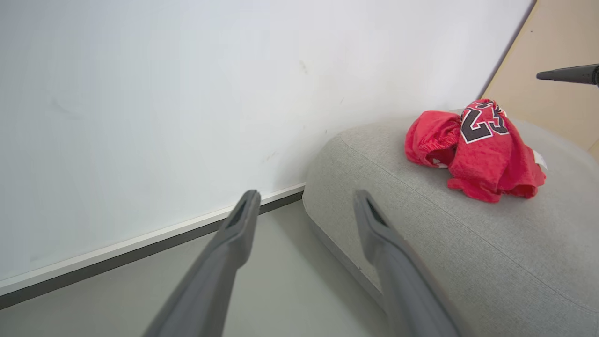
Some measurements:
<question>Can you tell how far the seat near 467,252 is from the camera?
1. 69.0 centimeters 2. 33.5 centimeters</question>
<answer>2</answer>
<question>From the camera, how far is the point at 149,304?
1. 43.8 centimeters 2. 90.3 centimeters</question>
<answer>1</answer>
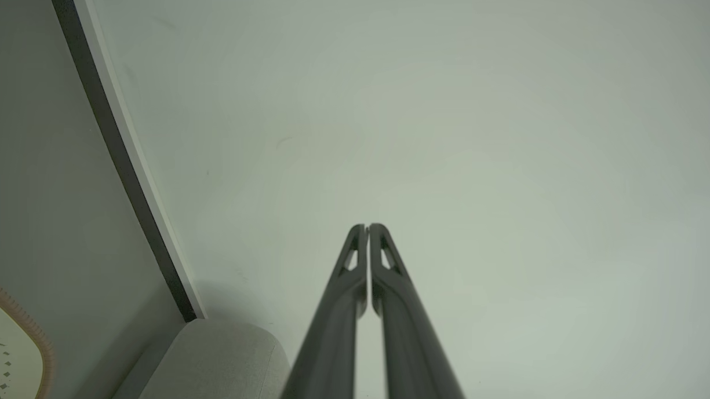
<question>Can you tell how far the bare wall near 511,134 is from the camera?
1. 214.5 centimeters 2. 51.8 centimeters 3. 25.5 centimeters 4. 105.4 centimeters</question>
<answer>2</answer>
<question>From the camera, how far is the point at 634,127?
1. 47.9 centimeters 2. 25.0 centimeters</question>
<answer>1</answer>
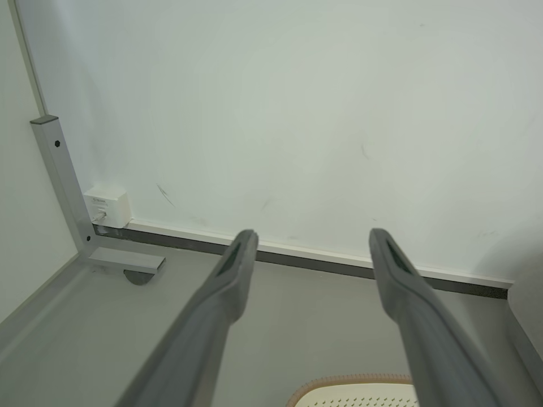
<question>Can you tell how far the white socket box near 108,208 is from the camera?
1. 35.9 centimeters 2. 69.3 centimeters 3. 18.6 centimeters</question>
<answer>2</answer>
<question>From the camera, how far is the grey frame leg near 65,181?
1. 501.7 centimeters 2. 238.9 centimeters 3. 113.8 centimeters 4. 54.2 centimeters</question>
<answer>4</answer>
